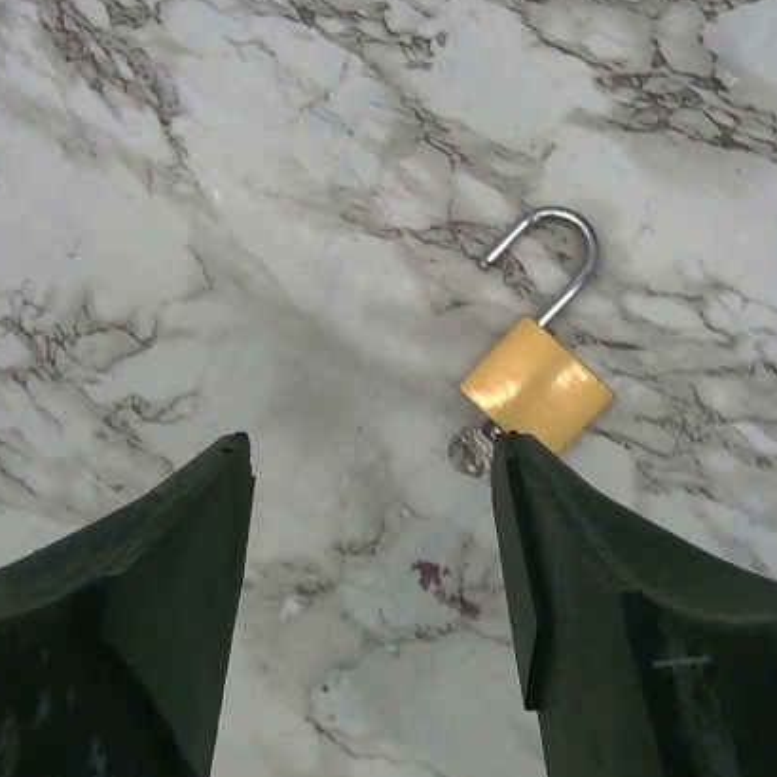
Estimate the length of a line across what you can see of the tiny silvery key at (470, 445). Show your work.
True span ≈ 1.5 cm
Edges: (466, 475), (474, 426)
Span in pixels = √((474 − 466)² + (475 − 426)²) = 50 px
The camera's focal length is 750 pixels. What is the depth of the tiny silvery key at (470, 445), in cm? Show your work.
Distance from the camera = focal length × true span ÷ span in pixels = 750 × 1.5 ÷ 50 = 22.5 cm
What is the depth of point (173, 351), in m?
0.25
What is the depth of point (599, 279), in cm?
23.2
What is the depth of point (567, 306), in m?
0.23
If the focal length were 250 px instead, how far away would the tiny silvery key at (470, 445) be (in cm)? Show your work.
Distance from the camera = focal length × true span ÷ span in pixels = 250 × 1.5 ÷ 50 = 7.5 cm
